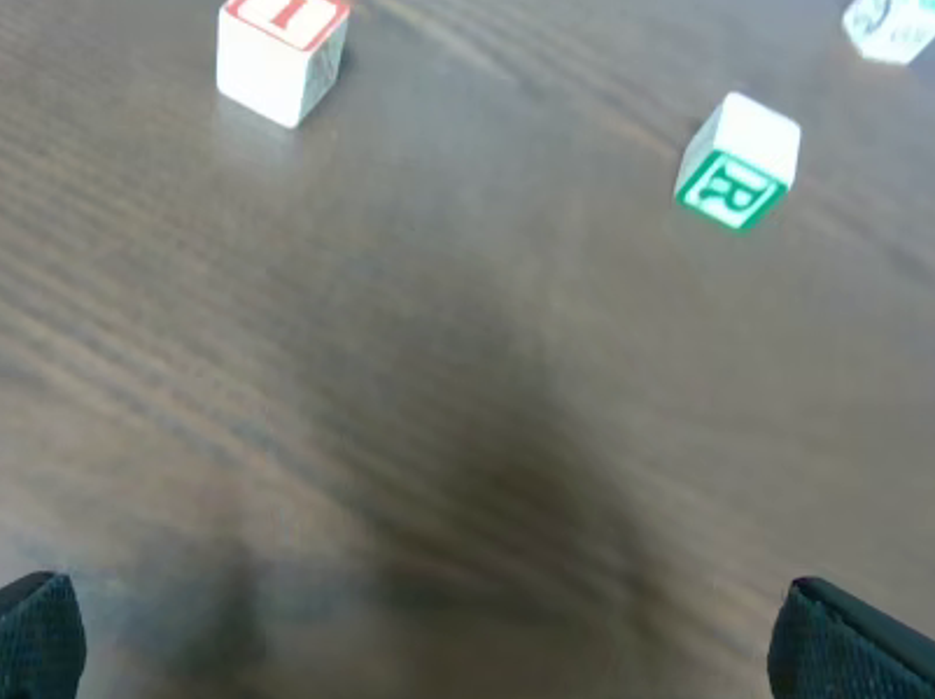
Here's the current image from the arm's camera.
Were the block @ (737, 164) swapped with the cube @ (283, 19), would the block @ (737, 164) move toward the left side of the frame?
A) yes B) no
A) yes

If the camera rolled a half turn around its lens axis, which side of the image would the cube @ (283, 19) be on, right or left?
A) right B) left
A) right

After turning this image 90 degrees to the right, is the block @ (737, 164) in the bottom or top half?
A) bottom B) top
A) bottom

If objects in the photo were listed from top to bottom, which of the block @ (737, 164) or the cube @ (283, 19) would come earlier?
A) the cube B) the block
A) the cube

